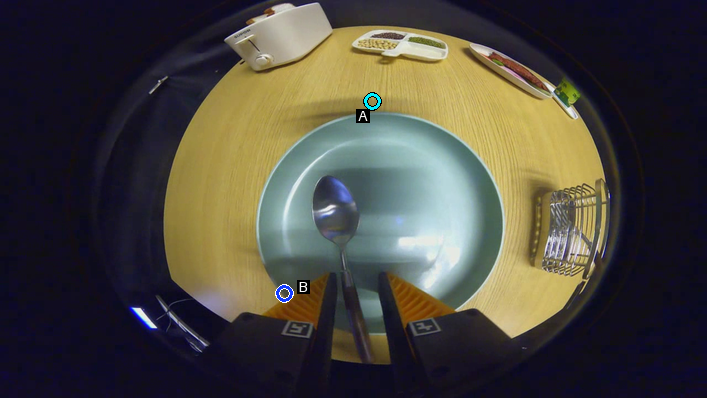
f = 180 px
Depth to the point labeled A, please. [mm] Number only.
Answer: 172
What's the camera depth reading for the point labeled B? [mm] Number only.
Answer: 127
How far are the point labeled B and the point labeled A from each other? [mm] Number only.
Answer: 236
